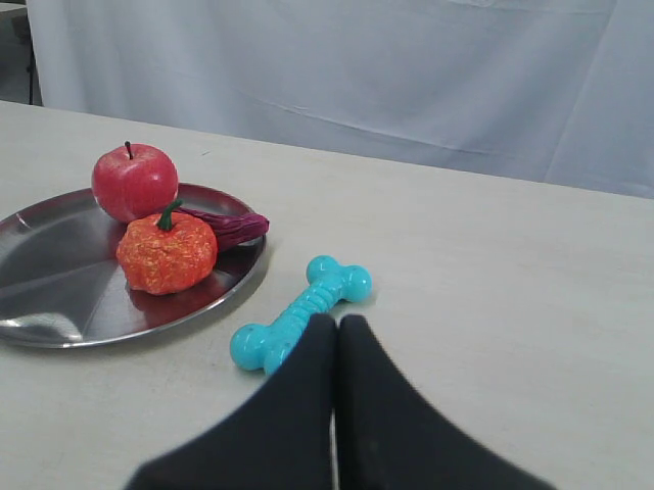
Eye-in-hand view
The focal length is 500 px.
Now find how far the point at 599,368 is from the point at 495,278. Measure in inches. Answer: 4.5 in
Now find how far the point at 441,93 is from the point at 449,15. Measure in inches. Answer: 5.1 in
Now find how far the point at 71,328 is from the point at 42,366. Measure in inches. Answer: 1.4 in
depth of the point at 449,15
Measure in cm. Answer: 84.7 cm
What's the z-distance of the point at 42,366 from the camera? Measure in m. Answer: 0.357 m
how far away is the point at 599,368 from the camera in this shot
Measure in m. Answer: 0.371 m
